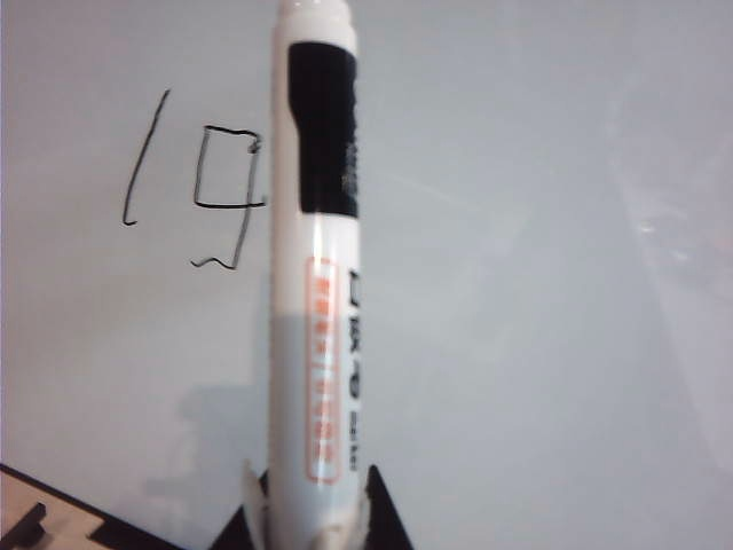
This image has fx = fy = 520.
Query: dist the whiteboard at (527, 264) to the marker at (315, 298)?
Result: 305 millimeters.
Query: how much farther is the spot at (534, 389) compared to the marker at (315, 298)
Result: 326 millimeters.
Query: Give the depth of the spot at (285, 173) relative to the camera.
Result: 82 millimeters.
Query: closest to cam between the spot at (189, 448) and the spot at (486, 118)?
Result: The spot at (486, 118).
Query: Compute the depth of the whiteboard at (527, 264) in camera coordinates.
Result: 362 millimeters.
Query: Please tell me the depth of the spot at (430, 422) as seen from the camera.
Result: 454 millimeters.
